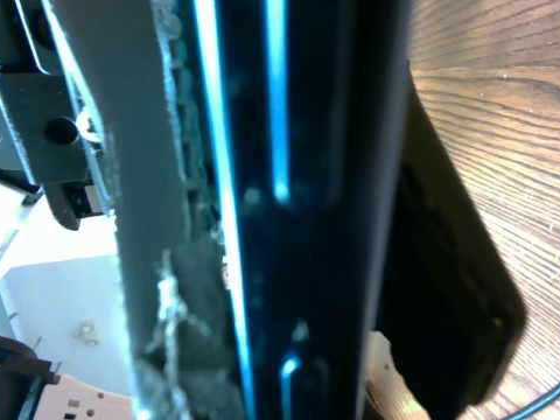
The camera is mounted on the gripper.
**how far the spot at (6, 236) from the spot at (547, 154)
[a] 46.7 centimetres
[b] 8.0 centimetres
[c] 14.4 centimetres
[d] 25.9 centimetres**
d

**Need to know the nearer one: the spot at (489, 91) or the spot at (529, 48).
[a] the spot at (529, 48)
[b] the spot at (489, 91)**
a

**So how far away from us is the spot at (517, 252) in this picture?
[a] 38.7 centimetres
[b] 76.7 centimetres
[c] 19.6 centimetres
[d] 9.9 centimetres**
c

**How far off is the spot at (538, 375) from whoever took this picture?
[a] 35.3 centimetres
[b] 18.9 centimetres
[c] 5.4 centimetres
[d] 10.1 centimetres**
b

